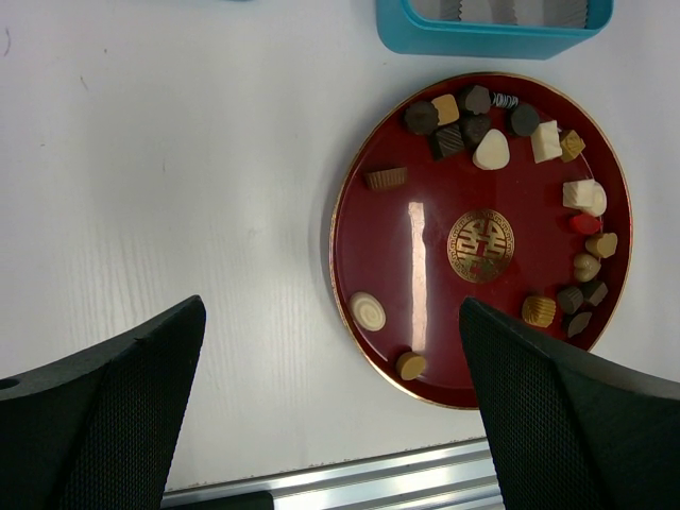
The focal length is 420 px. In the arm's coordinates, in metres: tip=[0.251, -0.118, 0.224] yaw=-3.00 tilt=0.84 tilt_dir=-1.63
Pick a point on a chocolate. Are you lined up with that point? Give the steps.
Chocolate: at (421, 116)
Going straight down, the gripper lands at: (279, 263)
Gap right in the picture ~ 0.115 m
Gap up in the picture ~ 0.122 m
Picture right, in the arm's axes = (cos(yaw), sin(yaw)) = (cos(-3.00), sin(-3.00)) = (-0.990, -0.141)
Picture up, in the arm's axes = (-sin(yaw), cos(yaw)) = (0.141, -0.990)
Move = gap right * picture right + gap up * picture up = 0.115 * (-0.990, -0.141) + 0.122 * (0.141, -0.990) = (-0.097, -0.137) m
New position = tip + move = (0.251, -0.118) + (-0.097, -0.137) = (0.154, -0.255) m
Length of the move = sqrt((-0.097)**2 + (-0.137)**2) = 0.168 m
Lined up (within 0.02 m)? 0.168 >= 0.02, so no
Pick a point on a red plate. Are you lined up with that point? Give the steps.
Red plate: at (390, 236)
Going straight down, the gripper lands at: (279, 263)
Gap right in the picture ~ 0.097 m
Gap up in the picture ~ 0.023 m
Picture right, in the arm's axes = (cos(yaw), sin(yaw)) = (cos(-3.00), sin(-3.00)) = (-0.990, -0.141)
Picture up, in the arm's axes = (-sin(yaw), cos(yaw)) = (0.141, -0.990)
Move = gap right * picture right + gap up * picture up = 0.097 * (-0.990, -0.141) + 0.023 * (0.141, -0.990) = (-0.093, -0.036) m
New position = tip + move = (0.251, -0.118) + (-0.093, -0.036) = (0.158, -0.154) m
Length of the move = sqrt((-0.093)**2 + (-0.036)**2) = 0.100 m
Lined up (within 0.02 m)? 0.100 >= 0.02, so no
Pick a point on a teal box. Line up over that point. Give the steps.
Teal box: at (407, 32)
Going straight down, the gripper lands at: (279, 263)
Gap right in the picture ~ 0.097 m
Gap up in the picture ~ 0.182 m
Picture right, in the arm's axes = (cos(yaw), sin(yaw)) = (cos(-3.00), sin(-3.00)) = (-0.990, -0.141)
Picture up, in the arm's axes = (-sin(yaw), cos(yaw)) = (0.141, -0.990)
Move = gap right * picture right + gap up * picture up = 0.097 * (-0.990, -0.141) + 0.182 * (0.141, -0.990) = (-0.070, -0.194) m
New position = tip + move = (0.251, -0.118) + (-0.070, -0.194) = (0.181, -0.312) m
Length of the move = sqrt((-0.070)**2 + (-0.194)**2) = 0.206 m
Already lined up (within 0.02 m)? 0.206 >= 0.02, so no
